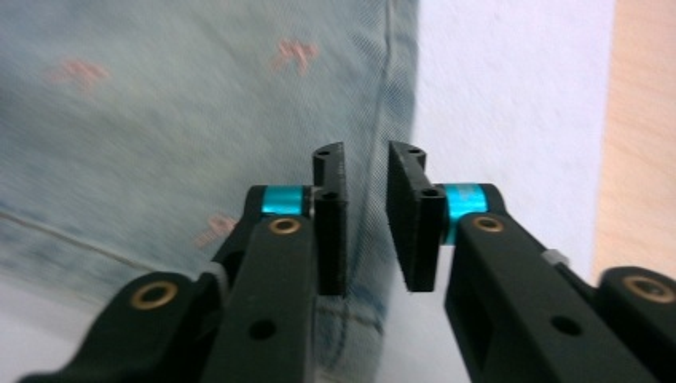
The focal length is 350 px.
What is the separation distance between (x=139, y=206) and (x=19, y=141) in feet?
0.172

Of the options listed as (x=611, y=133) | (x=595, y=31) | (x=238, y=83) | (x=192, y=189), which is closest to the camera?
(x=192, y=189)

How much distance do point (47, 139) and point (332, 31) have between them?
12.3cm

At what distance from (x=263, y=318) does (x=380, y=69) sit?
133 millimetres

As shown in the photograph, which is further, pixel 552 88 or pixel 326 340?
pixel 552 88

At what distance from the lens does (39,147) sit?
12.0 centimetres

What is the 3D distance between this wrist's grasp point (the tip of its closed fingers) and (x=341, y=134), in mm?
38

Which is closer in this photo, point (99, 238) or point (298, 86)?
point (99, 238)

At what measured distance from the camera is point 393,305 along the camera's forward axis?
118 millimetres

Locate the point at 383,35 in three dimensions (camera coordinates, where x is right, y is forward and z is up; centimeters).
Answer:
(2.2, 16.9, 7.6)

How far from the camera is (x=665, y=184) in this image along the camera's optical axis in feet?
0.517

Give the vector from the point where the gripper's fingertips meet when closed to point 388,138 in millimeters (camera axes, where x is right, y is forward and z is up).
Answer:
(11, 26, 28)

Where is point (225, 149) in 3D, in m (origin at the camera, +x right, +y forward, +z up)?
(-0.041, 0.127, 0.015)

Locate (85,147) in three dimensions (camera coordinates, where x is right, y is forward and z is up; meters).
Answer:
(-0.089, 0.122, 0.015)

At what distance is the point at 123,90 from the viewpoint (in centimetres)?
13.4

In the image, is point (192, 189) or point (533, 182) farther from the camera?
point (533, 182)

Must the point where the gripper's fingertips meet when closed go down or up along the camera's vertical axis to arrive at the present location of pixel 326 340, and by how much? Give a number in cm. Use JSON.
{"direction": "down", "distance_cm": 3.8}

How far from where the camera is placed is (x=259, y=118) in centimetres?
13.5

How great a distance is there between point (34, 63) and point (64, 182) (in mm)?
59

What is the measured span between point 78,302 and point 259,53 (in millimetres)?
114

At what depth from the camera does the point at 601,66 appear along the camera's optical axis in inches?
7.41

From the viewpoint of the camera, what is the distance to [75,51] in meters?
0.141

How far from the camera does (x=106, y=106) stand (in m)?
0.129

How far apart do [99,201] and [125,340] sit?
0.082 metres

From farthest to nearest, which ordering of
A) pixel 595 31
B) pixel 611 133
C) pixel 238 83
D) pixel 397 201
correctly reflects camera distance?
1. pixel 595 31
2. pixel 611 133
3. pixel 238 83
4. pixel 397 201

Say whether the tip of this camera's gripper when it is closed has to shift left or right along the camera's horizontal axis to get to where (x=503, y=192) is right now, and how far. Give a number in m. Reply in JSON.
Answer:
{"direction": "right", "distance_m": 0.060}

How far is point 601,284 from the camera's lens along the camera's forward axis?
61 mm
